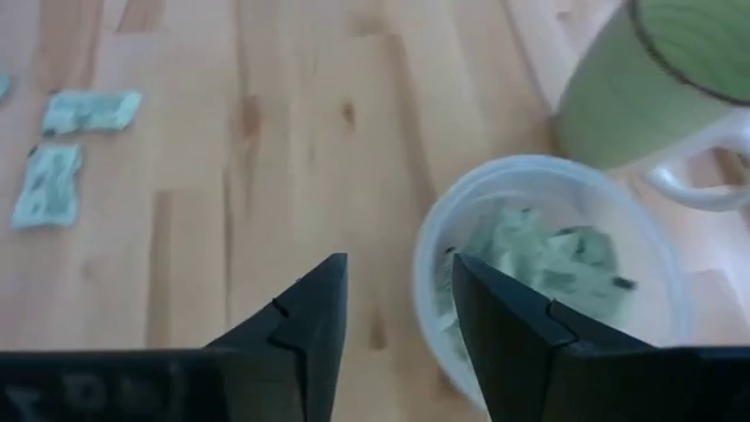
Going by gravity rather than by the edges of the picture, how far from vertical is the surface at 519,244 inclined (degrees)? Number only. 82
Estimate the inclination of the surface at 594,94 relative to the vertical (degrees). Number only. 7
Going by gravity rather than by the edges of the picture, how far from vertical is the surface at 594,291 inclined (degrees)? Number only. 80
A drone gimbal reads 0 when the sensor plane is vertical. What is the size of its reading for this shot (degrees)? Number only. 70
